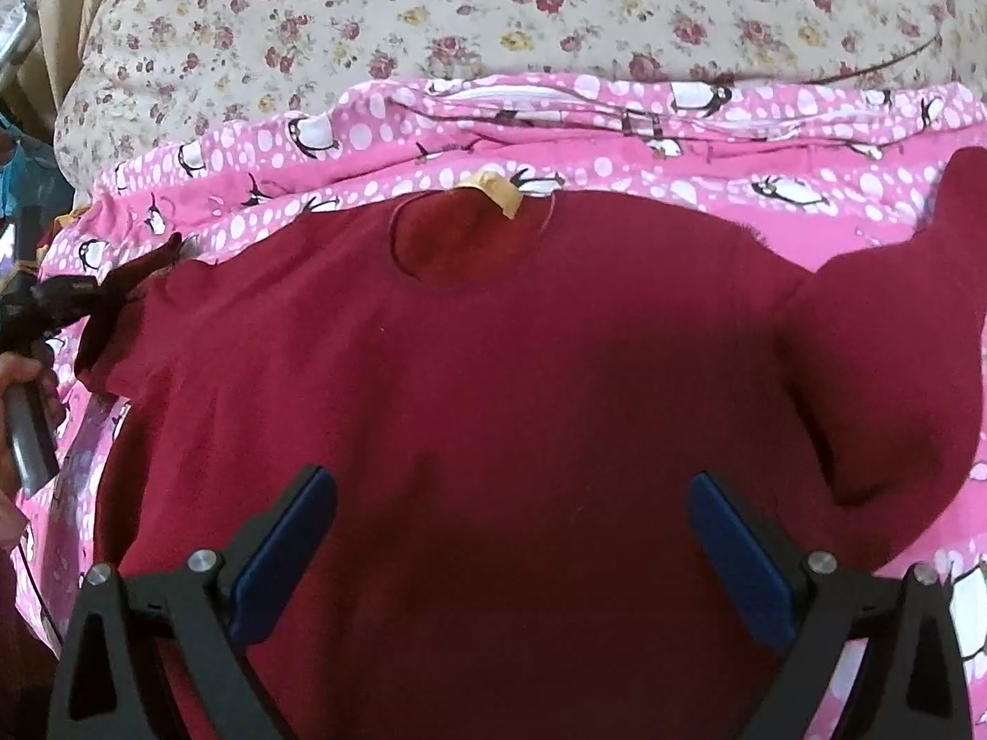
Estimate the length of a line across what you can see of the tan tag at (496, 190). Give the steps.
Actual size ≈ 3.4 cm
Opposite edges: (471, 175), (520, 205)
Apparent size = √((520 − 471)² + (205 − 175)²) = 57 px
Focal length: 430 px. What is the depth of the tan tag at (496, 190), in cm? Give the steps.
Distance = focal length × actual size ÷ apparent size = 430 × 3.4 ÷ 57 = 25.6 cm
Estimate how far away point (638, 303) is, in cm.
18.1
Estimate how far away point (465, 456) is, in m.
0.155
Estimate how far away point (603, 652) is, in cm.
10.4
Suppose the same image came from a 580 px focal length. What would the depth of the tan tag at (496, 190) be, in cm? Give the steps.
Distance = focal length × actual size ÷ apparent size = 580 × 3.4 ÷ 57 = 34.6 cm
